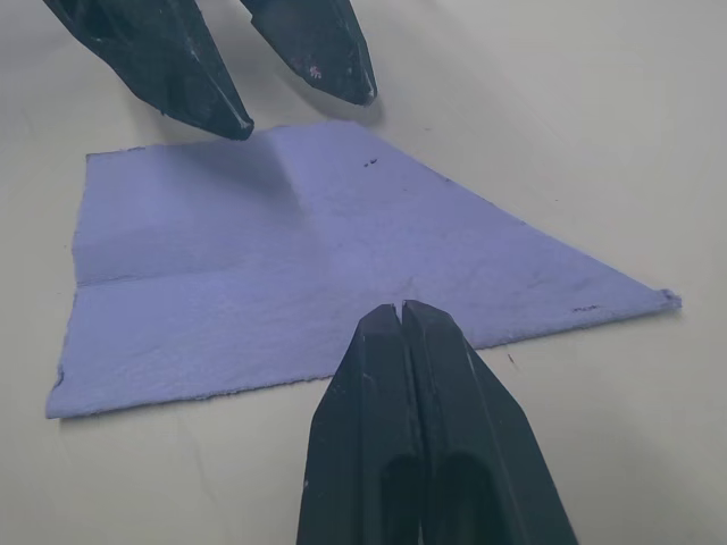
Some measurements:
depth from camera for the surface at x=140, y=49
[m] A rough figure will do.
It's 0.11 m away.
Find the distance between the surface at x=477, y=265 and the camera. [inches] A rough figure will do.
Roughly 4 in.
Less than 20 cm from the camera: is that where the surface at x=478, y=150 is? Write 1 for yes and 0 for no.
1
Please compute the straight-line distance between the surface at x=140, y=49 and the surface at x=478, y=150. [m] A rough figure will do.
~0.10 m
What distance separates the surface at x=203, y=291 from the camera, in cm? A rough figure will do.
It's 11 cm away.
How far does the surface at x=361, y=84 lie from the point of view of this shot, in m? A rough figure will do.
0.14 m, roughly.
